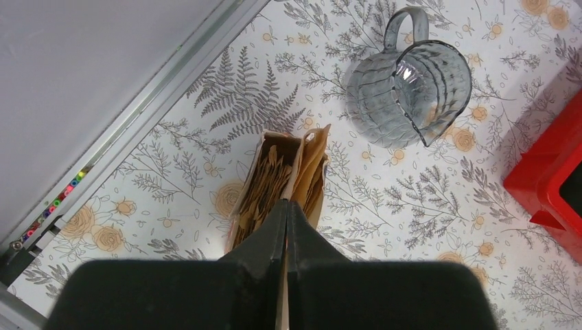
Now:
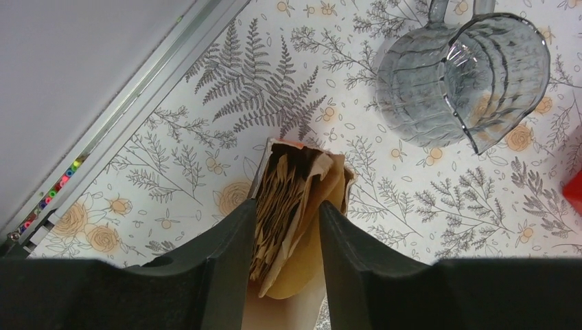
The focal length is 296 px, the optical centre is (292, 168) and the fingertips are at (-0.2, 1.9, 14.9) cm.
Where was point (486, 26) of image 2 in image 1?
[424, 50]
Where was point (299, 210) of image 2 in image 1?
[290, 187]
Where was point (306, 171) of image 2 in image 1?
[292, 158]
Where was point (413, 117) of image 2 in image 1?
[376, 122]
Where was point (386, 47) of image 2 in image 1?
[352, 68]
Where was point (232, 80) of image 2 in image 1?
[226, 96]
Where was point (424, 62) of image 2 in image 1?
[381, 77]
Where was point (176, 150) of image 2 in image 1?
[177, 156]
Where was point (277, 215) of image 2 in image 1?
[270, 194]
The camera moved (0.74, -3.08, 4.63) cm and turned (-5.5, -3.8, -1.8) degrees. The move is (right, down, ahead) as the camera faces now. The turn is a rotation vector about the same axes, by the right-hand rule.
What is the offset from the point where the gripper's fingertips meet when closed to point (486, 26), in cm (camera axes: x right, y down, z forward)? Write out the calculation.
In image 1: (424, 50)
Lens distortion: small
Without the rotation = (424, 50) rotated by (5.5, 3.8, 1.8) degrees = (459, 16)
Parallax in x = 459 − 486 = -27 px
Pixels from centre = 459 − 292 = 167 px
Depth = (focal length × move right − pixels from centre × move ahead) / parallax = (296 × 0.74 − 167 × 4.63) / (-27) = (219.04 − 773.21) / (-27) = -554.17 / (-27) = 20.5 cm
Right of the camera ≈ 13.6 cm
Down from the camera ≈ -9.9 cm
Offset = (right, down, depth) − fingertips = (13.6, -9.9, 20.5) − (-0.2, 1.9, 14.9) = (13.8, -11.8, 5.6) cm
Between the fingers? no
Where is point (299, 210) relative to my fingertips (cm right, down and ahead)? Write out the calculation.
In image 1: (290, 187)
Lens distortion: small
Without the rotation = (290, 187) rotated by (5.5, 3.8, 1.8) degrees = (310, 159)
Parallax in y = 159 − 210 = -51 px
Pixels from centre = 159 − 168 = -9 px
Depth = (focal length × move down − pixels from centre × move ahead) / parallax = (296 × (-3.08) − (-9) × 4.63) / (-51) = (-911.68 − (-41.67)) / (-51) = -870.01 / (-51) = 17.1 cm
Right of the camera = (x − centre x) × depth / focal length = (299 − 292) × 17.1 / 296 = 0.4 cm
Down from the camera = (y − centre y) × depth / focal length = (210 − 168) × 17.1 / 296 = 2.4 cm
Offset = (right, down, depth) − fingertips = (0.4, 2.4, 17.1) − (-0.2, 1.9, 14.9) = (0.6, 0.5, 2.2) cm
Between the fingers? no
